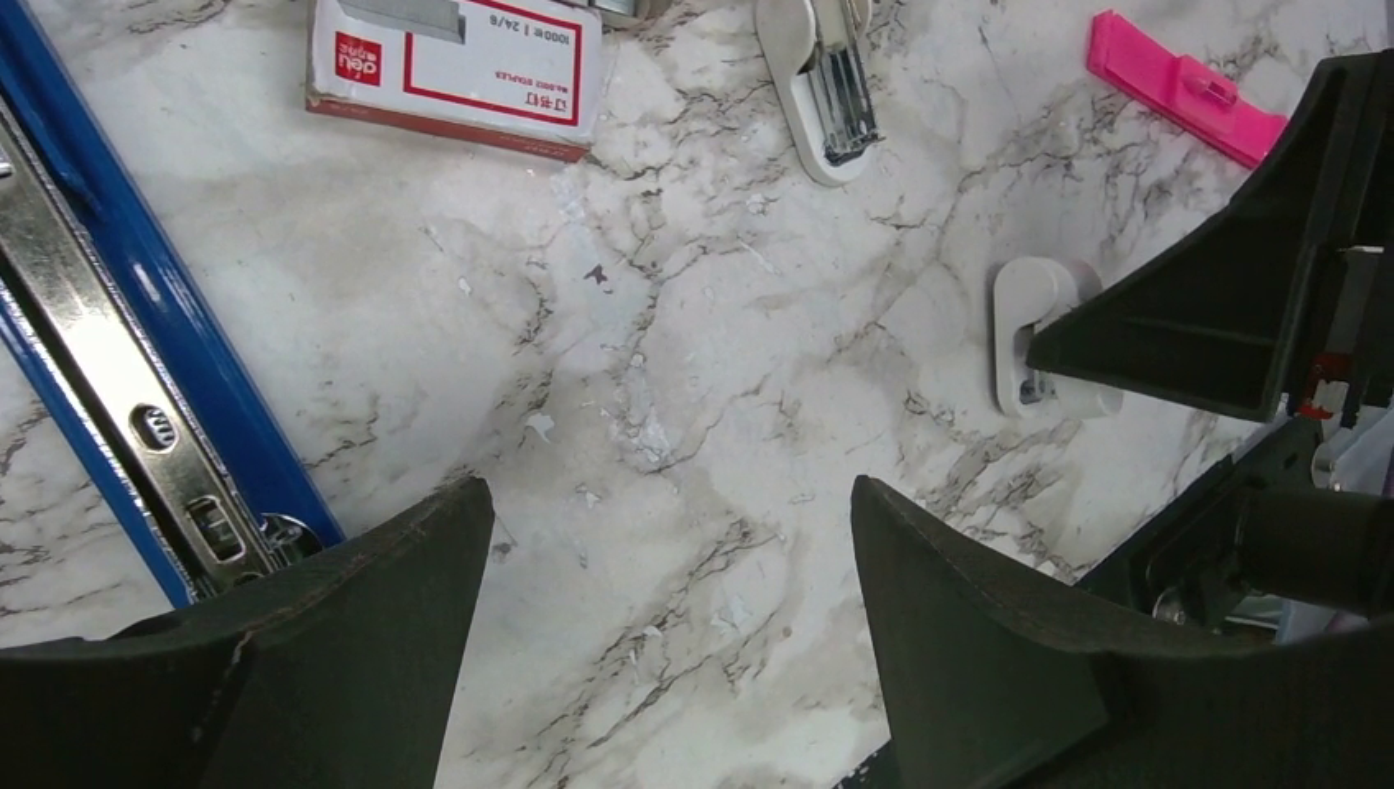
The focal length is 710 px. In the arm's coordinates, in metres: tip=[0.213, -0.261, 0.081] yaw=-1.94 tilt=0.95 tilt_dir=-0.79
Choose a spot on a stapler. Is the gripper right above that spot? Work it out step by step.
Stapler: at (156, 431)
Spot straight below the gripper: (560, 460)
Gap right in the picture: about -0.091 m
Gap up in the picture: about 0.014 m
Picture right, in the arm's axes = (cos(yaw), sin(yaw)) = (cos(-1.94), sin(-1.94)) = (-0.361, -0.933)
Picture up, in the arm's axes = (-sin(yaw), cos(yaw)) = (0.933, -0.361)
Move = gap right * picture right + gap up * picture up = -0.091 * (-0.361, -0.933) + 0.014 * (0.933, -0.361) = (0.046, 0.080) m
New position = tip + move = (0.213, -0.261) + (0.046, 0.080) = (0.259, -0.181) m
Distance to move = sqrt(0.046^2 + 0.080^2) = 0.092 m
Lined up (within 0.02 m)? 0.092 >= 0.02, so no
